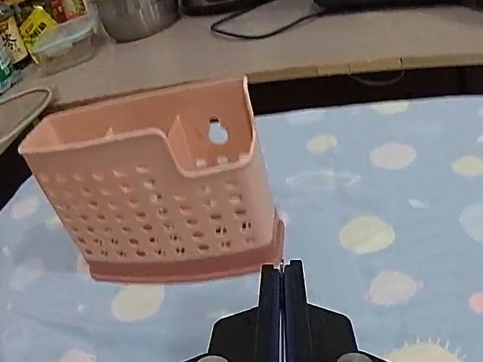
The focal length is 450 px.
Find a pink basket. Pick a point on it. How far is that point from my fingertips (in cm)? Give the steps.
Where the fingertips would meet: at (286, 291), depth ≈ 12.9 cm
Pink basket: at (161, 196), depth ≈ 31.6 cm
Forward = object depth − fingertip depth = 31.6 − 12.9 = 18.7 cm
Right of the fingertips ≈ -8.9 cm
Down from the fingertips ≈ -1.6 cm
Straight-line distance = √(forward² + right² + down²) = √(18.7² + (-8.9)² + (-1.6)²) = 20.8 cm
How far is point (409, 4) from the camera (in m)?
0.735
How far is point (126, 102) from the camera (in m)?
0.344
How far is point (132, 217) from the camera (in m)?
0.329
